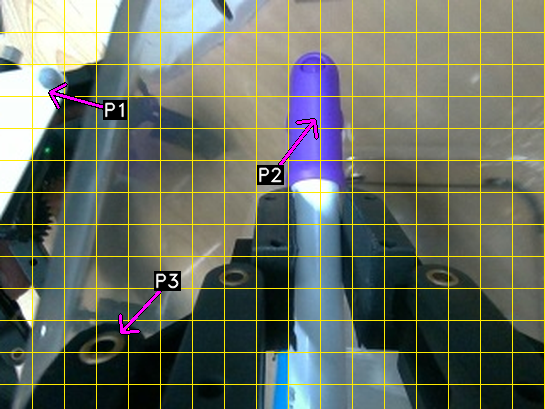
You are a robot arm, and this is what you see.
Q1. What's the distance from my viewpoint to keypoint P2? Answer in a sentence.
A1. The depth is 11.6 centimetres.

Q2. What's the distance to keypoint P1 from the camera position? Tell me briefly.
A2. Approximately 12.1 centimetres.

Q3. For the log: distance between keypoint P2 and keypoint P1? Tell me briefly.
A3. Somewhere around 8.6 centimetres.

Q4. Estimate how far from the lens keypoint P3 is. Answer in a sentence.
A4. It's 6.2 centimetres away.

